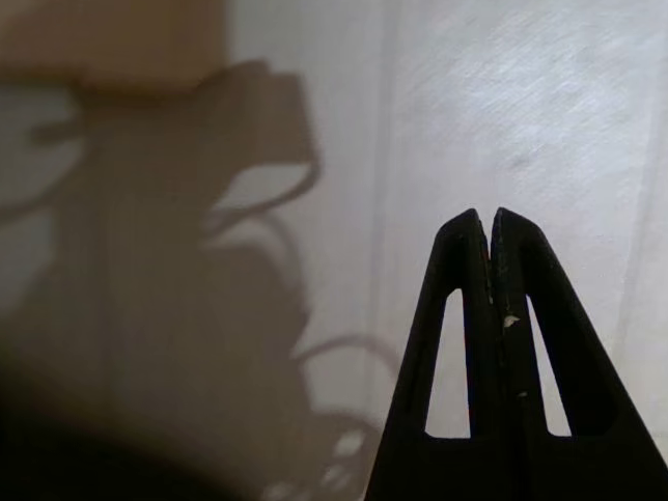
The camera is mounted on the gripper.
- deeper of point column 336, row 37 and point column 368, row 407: point column 368, row 407
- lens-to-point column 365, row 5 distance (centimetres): 44.7
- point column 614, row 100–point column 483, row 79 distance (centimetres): 9.4
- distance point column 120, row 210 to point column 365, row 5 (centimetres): 22.4
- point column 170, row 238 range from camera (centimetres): 50.5
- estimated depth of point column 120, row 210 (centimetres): 50.2
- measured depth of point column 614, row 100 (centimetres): 44.6
